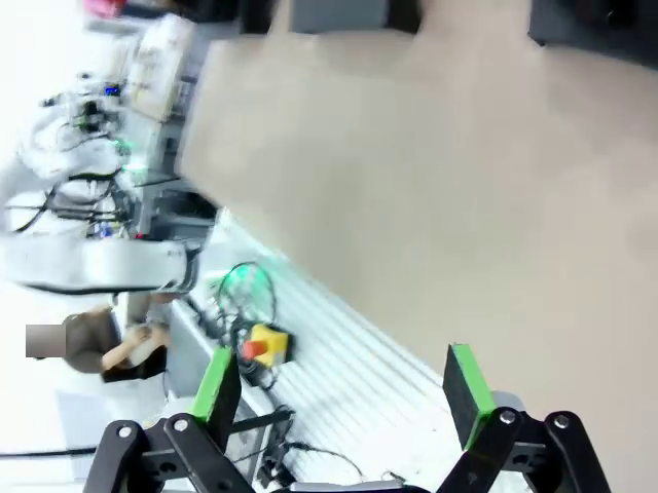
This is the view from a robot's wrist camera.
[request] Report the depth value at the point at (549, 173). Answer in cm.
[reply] 31.4
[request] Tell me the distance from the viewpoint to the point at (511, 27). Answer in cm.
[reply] 33.0
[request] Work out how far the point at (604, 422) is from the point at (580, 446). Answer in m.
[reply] 0.269
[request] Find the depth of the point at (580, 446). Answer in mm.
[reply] 85
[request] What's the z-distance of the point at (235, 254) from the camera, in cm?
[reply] 98.9
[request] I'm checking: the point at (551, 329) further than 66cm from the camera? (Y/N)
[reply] N.
